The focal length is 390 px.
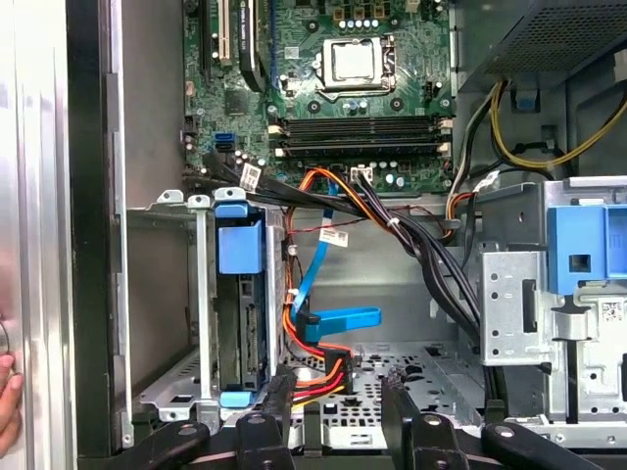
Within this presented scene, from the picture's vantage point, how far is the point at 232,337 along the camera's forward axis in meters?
0.221

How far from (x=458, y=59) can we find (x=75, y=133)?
1.048 feet

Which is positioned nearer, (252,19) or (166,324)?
(252,19)

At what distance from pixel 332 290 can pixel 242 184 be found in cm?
14.1

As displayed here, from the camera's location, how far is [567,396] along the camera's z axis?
204 mm

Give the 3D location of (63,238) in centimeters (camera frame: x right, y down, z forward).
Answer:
(-24.7, -0.2, 38.1)

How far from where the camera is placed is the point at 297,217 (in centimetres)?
36.1

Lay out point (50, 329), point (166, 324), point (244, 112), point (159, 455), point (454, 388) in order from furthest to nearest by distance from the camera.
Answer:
point (50, 329) → point (244, 112) → point (166, 324) → point (454, 388) → point (159, 455)

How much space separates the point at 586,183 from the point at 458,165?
153 mm

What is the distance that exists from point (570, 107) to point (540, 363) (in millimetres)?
263

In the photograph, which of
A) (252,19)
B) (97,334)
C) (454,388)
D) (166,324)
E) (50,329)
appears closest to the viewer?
(97,334)

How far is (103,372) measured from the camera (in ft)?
0.664

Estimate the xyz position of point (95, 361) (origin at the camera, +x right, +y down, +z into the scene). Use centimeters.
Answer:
(-11.4, 6.4, 20.2)

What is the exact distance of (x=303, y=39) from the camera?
1.163 feet

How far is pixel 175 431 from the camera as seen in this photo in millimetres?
104

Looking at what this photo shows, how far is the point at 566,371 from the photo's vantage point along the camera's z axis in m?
0.204

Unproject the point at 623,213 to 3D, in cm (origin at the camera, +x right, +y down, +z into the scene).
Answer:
(16.1, -1.4, 19.9)

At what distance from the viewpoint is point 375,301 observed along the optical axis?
0.371 metres

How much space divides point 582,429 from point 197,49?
402mm

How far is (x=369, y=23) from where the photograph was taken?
349mm

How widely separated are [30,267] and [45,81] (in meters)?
0.186

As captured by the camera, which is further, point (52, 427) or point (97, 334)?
point (52, 427)

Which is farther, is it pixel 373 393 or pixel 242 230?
pixel 373 393
